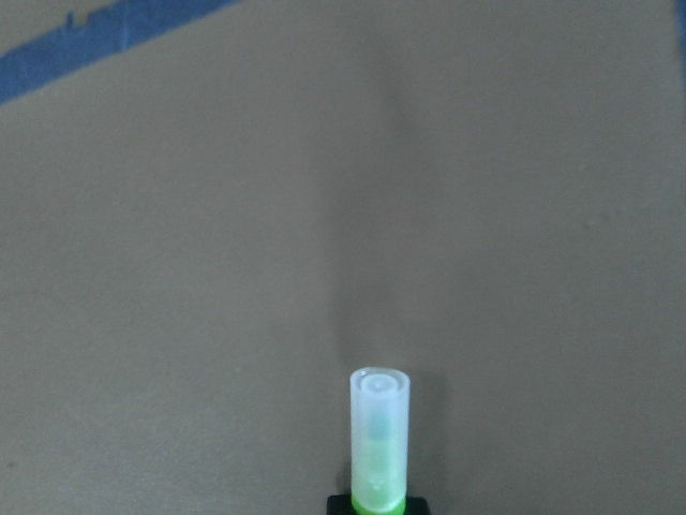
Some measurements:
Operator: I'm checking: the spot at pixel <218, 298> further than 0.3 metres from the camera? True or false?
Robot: false
